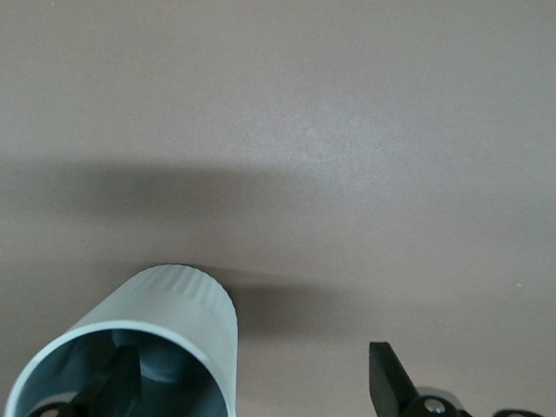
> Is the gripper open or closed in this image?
Open
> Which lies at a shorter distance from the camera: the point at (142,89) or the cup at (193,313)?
The cup at (193,313)
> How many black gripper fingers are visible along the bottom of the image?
Two
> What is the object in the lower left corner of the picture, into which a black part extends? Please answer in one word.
Cup
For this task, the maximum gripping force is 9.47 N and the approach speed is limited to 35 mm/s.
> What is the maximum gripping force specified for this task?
9.47 N
